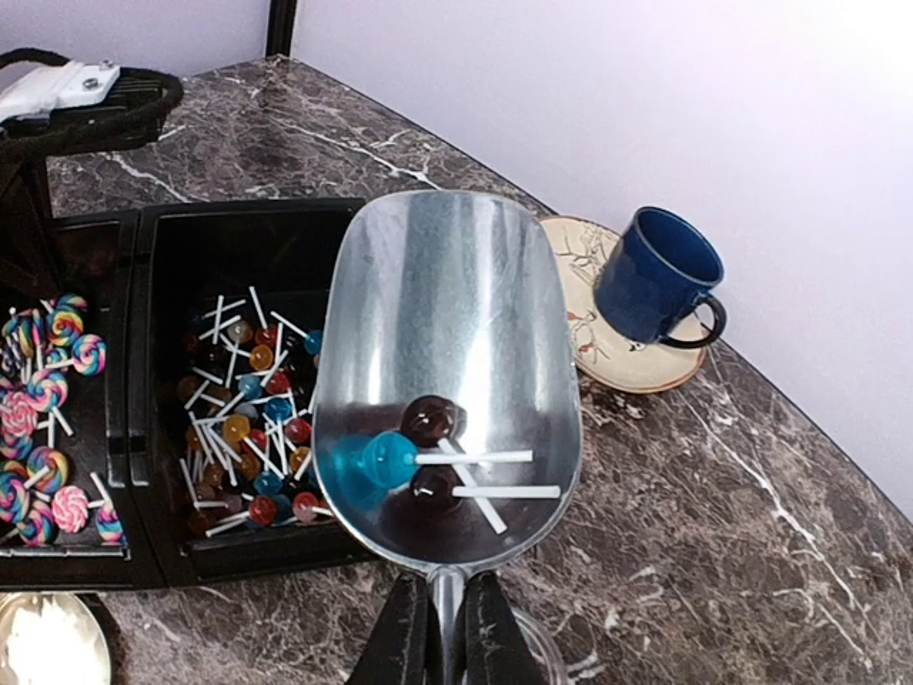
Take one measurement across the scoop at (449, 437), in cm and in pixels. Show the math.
Real size: about 5.9 cm
Edge pixels: (313, 437), (579, 437)
Apparent size = 579 - 313 = 266 px
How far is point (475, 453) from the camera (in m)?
0.12
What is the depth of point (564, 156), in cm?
49.5
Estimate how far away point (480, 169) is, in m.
0.53
